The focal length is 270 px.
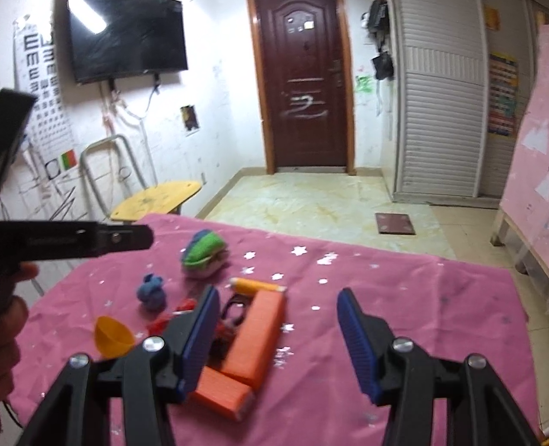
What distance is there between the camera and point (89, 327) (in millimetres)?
224

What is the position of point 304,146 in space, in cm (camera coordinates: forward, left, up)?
(258.5, -29.9, 77.0)

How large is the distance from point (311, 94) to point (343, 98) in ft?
1.016

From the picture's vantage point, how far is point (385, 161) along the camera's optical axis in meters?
2.176

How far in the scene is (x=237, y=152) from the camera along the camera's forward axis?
8.800ft

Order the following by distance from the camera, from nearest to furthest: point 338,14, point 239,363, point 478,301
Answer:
point 239,363, point 478,301, point 338,14

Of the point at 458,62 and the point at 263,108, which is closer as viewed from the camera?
the point at 458,62

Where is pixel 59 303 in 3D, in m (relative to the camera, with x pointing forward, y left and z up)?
(0.258, 0.288, -0.104)

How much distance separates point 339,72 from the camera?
7.047 feet

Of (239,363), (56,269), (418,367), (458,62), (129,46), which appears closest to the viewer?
(418,367)

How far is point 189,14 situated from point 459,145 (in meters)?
2.283

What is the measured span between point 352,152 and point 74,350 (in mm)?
2571

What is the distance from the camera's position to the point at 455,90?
1409mm

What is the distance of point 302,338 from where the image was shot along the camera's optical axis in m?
0.212

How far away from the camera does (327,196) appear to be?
7.128ft

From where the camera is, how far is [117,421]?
137 millimetres

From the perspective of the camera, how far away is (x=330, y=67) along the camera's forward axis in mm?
2145

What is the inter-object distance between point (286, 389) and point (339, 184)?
2.315m

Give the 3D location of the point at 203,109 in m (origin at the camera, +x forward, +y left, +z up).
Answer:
(1.942, 0.563, 0.904)

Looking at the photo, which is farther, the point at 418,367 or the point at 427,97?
the point at 427,97

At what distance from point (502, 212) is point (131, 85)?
7.539 feet

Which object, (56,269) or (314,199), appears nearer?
(56,269)

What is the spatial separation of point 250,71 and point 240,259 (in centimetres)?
244.2
